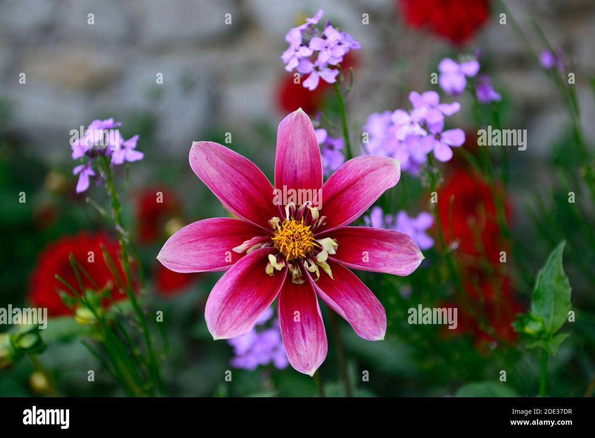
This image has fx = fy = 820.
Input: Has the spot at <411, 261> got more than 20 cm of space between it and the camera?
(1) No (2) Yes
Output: (2) Yes
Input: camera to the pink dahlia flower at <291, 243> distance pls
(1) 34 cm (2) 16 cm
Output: (1) 34 cm
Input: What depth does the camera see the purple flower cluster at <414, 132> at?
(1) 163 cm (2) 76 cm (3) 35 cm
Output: (3) 35 cm
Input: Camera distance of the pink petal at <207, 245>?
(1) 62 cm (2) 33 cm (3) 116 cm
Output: (2) 33 cm
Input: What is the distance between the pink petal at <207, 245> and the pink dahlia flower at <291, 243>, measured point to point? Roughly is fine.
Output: 3 cm
